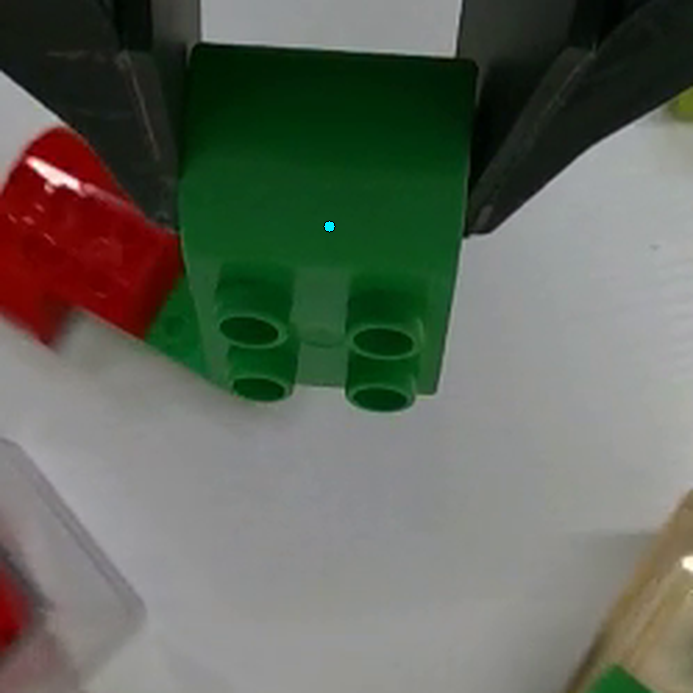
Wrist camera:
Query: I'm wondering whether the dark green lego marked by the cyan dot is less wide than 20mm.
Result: No.
